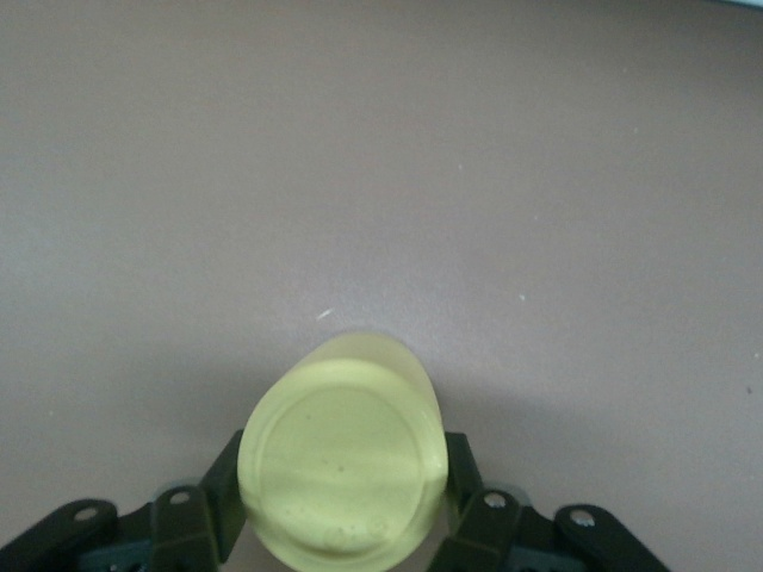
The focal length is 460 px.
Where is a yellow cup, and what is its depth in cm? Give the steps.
Location: (342, 455)
Edges: (239, 452), (446, 452)
Size in the image = 446 - 239 = 207 px
Actual size ~ 5.7 cm
Distance from the camera = focal length * actual size / size in the image = 460 * 5.7 / 207 = 12.7 cm
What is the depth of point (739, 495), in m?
0.199
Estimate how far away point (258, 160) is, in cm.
22.8
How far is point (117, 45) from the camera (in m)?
0.240
